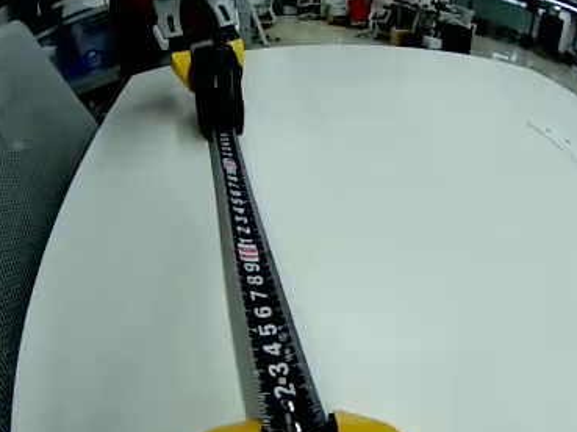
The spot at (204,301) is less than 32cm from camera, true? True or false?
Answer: True
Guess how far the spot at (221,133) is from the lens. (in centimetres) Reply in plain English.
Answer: Along the camera's viewing axis, the spot at (221,133) is 29cm out.
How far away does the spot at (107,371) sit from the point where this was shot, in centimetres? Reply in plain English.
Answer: Measured from the camera, the spot at (107,371) is 13cm away.
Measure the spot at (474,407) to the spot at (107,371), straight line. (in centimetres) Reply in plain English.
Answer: A straight line from the spot at (474,407) to the spot at (107,371) would be 18cm long.
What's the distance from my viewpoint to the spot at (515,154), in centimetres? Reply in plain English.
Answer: The depth of the spot at (515,154) is 30cm.
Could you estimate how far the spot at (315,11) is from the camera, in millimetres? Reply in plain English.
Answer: In camera coordinates, the spot at (315,11) has a depth of 5199mm.
